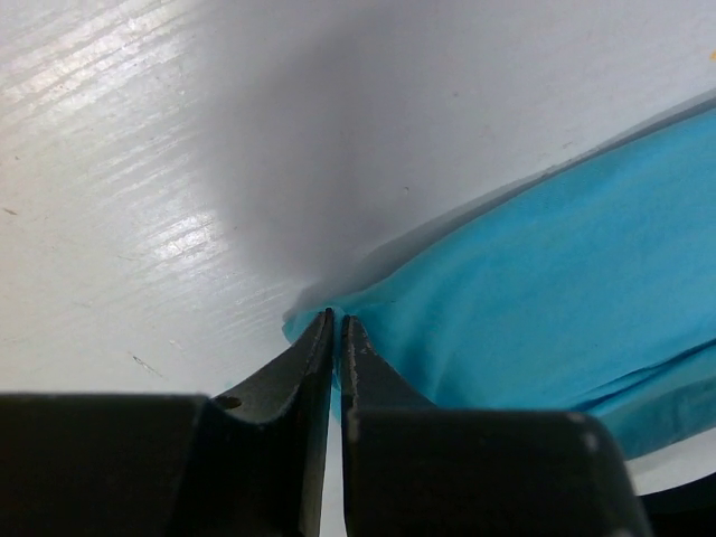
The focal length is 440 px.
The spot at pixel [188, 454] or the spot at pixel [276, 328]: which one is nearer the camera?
The spot at pixel [188, 454].
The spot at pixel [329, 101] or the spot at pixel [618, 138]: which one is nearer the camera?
The spot at pixel [329, 101].
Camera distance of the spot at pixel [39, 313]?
5.7 in.
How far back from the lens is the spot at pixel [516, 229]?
6.1 in.
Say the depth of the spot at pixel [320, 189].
5.5 in.
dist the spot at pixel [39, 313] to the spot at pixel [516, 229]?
6.5 in.
